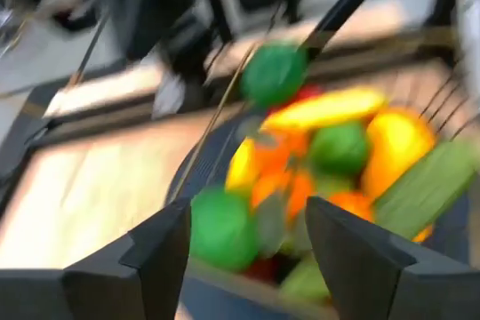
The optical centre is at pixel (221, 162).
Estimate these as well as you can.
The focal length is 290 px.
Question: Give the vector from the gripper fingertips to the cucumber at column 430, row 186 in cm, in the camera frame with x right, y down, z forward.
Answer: (12.3, -0.4, 7.1)

